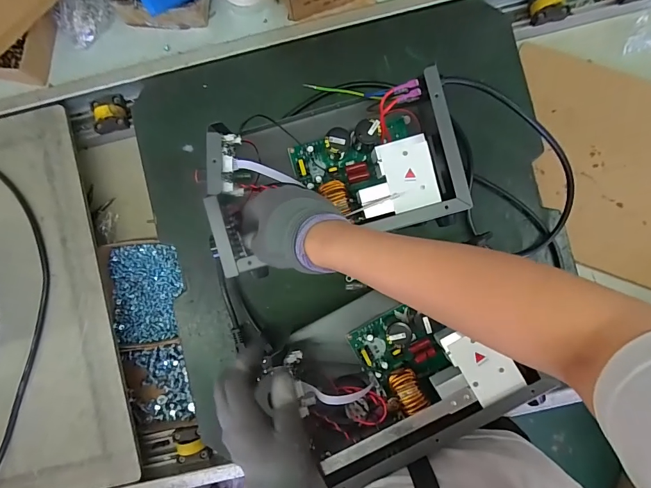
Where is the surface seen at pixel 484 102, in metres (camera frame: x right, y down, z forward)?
(0.225, -0.202, 0.537)

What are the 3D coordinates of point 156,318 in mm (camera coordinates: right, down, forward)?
(-285, 126, 624)

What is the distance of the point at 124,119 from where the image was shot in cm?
61.4

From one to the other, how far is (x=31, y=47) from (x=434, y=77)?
0.59 m

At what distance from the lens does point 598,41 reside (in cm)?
63.6

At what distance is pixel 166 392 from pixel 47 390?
173mm

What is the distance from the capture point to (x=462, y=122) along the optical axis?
0.54 metres

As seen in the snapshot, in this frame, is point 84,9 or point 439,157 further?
point 84,9

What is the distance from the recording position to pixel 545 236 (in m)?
0.55

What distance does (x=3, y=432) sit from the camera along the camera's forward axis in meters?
0.55

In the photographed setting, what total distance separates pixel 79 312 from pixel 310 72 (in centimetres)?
51.7

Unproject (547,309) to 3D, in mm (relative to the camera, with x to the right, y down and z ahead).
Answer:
(156, 46, 266)

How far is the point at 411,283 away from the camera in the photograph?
0.32 meters

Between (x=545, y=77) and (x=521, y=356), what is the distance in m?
0.56

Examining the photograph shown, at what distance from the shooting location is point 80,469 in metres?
0.56

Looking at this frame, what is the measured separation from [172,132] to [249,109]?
0.12 meters

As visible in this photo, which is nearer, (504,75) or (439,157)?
(439,157)

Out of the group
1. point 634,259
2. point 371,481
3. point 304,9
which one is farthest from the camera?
point 634,259

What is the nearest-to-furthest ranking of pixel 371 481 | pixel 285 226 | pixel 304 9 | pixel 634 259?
pixel 285 226
pixel 371 481
pixel 304 9
pixel 634 259

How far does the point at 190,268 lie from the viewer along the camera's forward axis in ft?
1.83

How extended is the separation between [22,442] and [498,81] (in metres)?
0.91

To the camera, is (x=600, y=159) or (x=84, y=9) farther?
(x=600, y=159)

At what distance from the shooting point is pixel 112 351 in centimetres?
56.9
